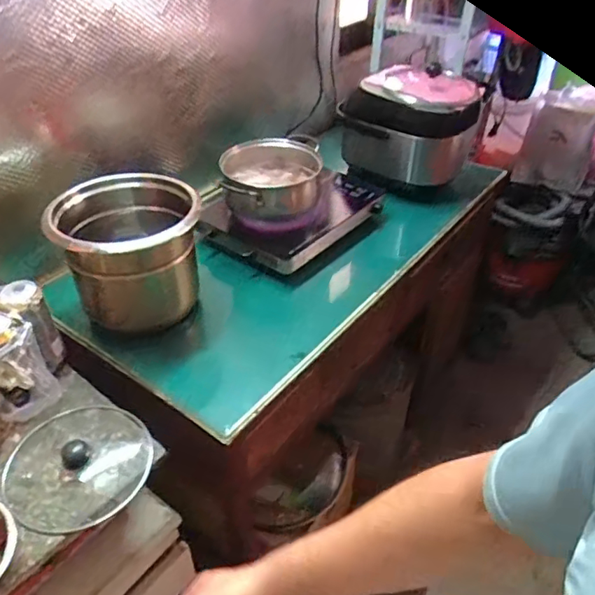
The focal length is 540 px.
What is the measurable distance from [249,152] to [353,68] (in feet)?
3.30

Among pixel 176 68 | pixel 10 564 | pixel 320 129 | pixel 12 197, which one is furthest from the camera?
pixel 320 129

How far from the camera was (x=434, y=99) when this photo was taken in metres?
1.48

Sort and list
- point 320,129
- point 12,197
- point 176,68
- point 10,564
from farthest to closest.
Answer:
point 320,129 → point 176,68 → point 12,197 → point 10,564

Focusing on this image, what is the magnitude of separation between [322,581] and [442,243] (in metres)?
1.07

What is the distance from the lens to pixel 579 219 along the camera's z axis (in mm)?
2545

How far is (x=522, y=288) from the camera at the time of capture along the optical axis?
266.0 centimetres

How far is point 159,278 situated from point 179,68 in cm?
66.5

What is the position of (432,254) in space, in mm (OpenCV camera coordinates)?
(346, -111, 1390)

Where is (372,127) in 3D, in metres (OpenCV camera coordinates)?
(0.214, -0.485, 1.538)

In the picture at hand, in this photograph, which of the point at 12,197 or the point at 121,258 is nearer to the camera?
the point at 121,258

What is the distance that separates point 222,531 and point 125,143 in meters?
1.07

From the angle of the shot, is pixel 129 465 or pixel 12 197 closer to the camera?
pixel 129 465

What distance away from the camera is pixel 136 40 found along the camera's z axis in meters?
1.23

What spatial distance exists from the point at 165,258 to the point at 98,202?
194mm

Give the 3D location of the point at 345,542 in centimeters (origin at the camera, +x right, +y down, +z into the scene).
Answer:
(4.5, 22.8, 50.3)

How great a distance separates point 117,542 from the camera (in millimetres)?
942

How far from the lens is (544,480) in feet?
1.14

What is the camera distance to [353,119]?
5.104 ft

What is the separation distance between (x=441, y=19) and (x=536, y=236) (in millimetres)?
1131

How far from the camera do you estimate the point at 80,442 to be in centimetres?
83.4

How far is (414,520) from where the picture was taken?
0.48m
